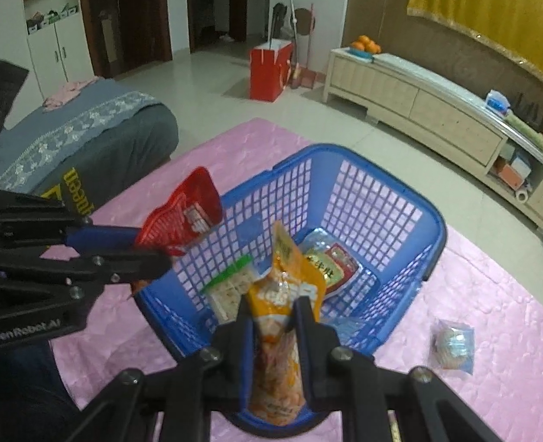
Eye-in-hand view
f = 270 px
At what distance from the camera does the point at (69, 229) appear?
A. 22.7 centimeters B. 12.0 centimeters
B. 12.0 centimeters
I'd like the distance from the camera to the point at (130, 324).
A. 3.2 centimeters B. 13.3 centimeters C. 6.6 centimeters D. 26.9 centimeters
D. 26.9 centimeters
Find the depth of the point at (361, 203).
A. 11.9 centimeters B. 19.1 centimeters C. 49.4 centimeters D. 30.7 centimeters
D. 30.7 centimeters
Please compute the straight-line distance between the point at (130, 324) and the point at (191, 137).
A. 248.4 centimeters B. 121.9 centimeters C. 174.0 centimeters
B. 121.9 centimeters
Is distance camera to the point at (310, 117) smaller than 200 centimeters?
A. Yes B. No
A. Yes
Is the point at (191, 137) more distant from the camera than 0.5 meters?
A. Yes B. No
A. Yes
